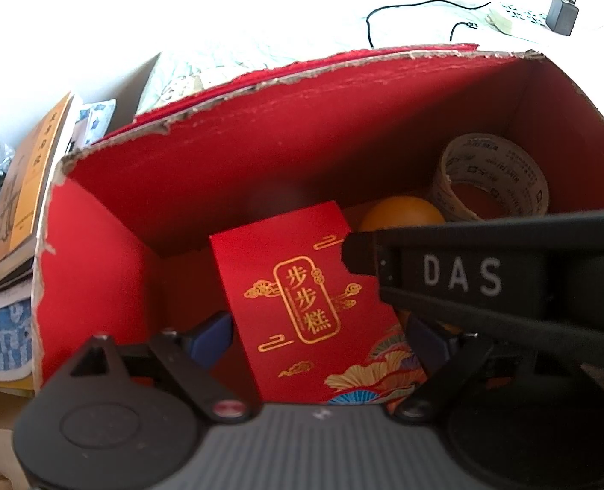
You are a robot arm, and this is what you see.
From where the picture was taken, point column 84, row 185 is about 147 millimetres away.
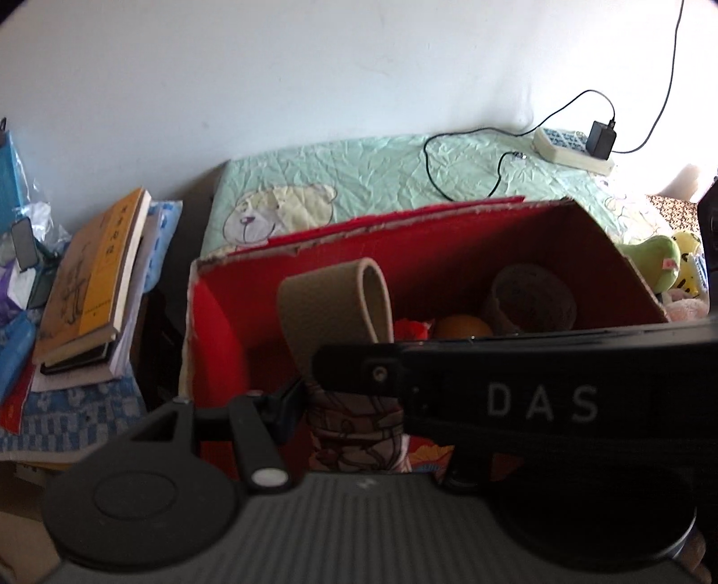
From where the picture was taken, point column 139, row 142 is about 432 millimetres away.
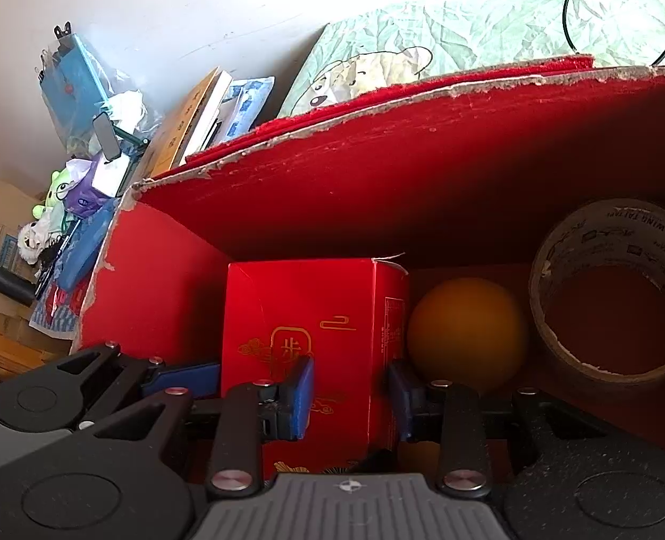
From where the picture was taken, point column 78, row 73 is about 587 millimetres away.
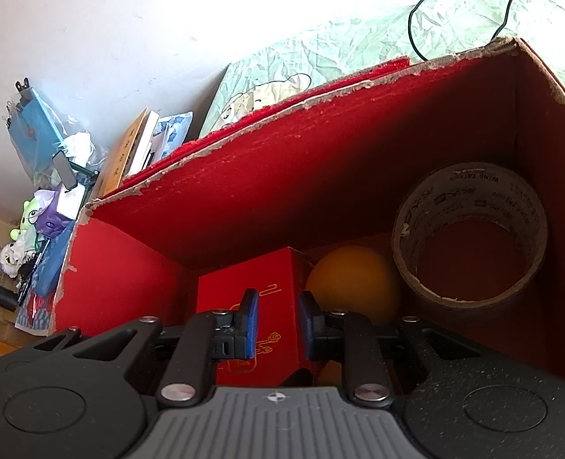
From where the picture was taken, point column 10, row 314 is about 682 millimetres away.
